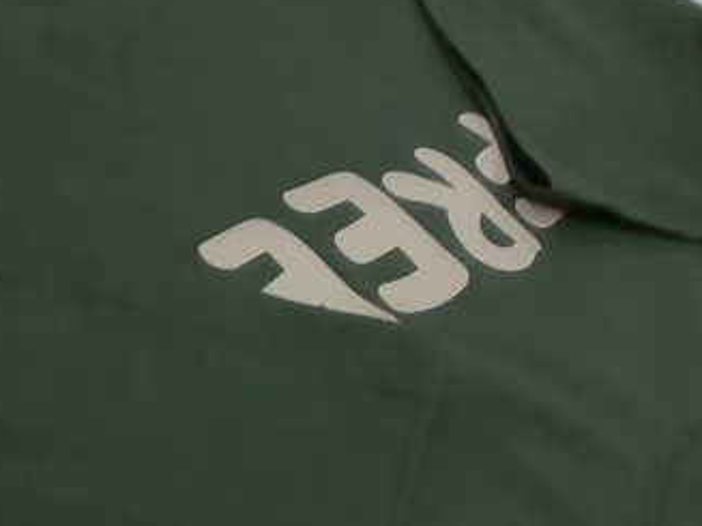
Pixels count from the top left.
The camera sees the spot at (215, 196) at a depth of 13.9in.
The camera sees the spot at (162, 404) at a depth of 11.1in.
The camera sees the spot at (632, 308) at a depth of 15.4in.
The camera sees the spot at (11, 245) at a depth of 11.9in.
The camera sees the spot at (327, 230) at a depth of 14.2in.
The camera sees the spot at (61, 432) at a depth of 10.3in.
